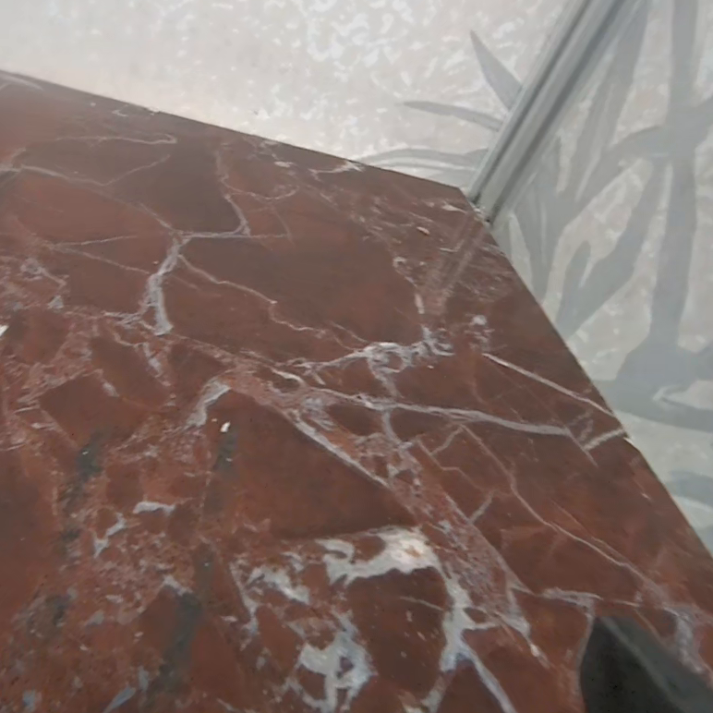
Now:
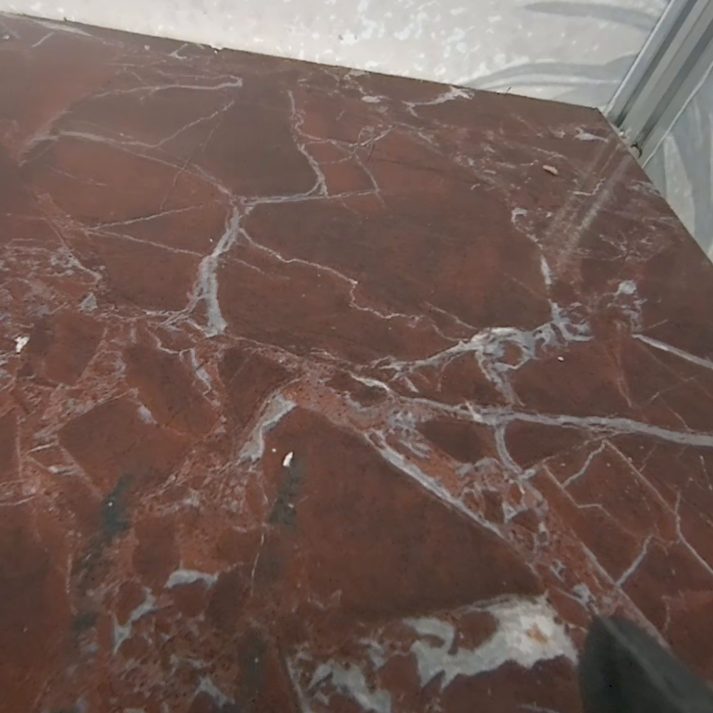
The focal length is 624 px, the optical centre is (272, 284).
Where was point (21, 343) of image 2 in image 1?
[1, 329]
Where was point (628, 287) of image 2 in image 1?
[480, 320]
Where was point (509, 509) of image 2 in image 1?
[392, 468]
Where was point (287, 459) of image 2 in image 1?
[225, 427]
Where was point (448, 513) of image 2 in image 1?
[348, 470]
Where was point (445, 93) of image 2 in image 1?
[342, 165]
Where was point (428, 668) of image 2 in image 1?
[335, 572]
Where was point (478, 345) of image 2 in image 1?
[369, 354]
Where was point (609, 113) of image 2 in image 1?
[468, 193]
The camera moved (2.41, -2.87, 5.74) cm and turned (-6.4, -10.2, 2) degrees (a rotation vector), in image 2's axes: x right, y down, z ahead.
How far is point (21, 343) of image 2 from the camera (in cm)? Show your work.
In image 1: (1, 329)
Lens distortion: small
With the camera's turn undone = (1, 329) rotated by (6.4, 10.2, -2) degrees = (126, 265)
Shift in x = 126 - 21 = 105 px
Pixels from centre = 126 - 272 = -146 px
Depth = (focal length * move right - pixels from centre * move ahead) / shift = (624 * 2.41 - (-146) * 5.74) / 105 = (1503.84 - (-838.04)) / 105 = 2341.88 / 105 = 22.3 cm
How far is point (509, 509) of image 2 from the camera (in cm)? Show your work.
In image 1: (392, 468)
Lens distortion: small, but non-square pixels can throw off triangulation
Estimated depth: about 21.5 cm
